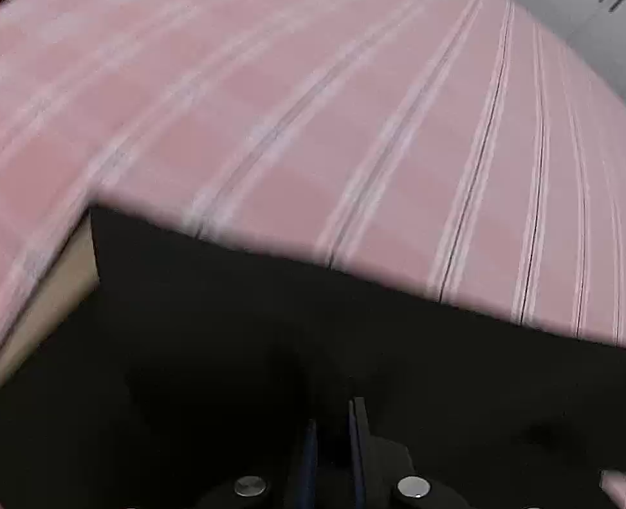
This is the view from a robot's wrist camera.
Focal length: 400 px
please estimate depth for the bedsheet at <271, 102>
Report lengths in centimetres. Around 32 centimetres.
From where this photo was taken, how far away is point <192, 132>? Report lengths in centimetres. Around 28 centimetres.
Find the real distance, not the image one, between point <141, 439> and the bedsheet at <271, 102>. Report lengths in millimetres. Around 273 millimetres.
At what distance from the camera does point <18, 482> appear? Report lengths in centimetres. Around 13 centimetres.
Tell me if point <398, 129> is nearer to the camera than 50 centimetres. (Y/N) Y.
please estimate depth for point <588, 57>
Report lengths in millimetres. Around 1377 millimetres.
